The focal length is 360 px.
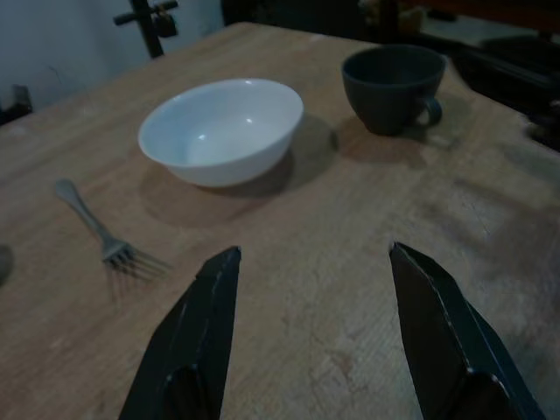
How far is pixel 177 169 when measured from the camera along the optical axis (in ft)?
0.93

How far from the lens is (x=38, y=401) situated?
0.21m

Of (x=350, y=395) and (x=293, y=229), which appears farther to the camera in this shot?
(x=293, y=229)

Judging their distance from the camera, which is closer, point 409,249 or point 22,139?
point 409,249

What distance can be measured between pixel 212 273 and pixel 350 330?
0.482ft

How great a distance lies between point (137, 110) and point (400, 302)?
18.03 inches

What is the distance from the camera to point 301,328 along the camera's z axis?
218 millimetres

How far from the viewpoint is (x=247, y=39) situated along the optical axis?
0.61m

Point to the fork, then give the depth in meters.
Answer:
[104,236], 0.298 meters

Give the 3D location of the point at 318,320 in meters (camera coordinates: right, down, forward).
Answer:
(0.021, 0.069, 0.220)

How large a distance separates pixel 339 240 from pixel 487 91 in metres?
0.14

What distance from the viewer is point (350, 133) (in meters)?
0.36

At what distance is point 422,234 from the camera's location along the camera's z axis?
0.843ft

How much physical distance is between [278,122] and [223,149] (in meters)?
0.06

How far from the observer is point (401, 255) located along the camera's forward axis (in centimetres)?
10.1

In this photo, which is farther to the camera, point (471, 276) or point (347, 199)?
point (347, 199)

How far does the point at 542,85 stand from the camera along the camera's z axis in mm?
191

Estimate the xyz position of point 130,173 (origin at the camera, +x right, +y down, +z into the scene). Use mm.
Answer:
(-155, -35, 363)
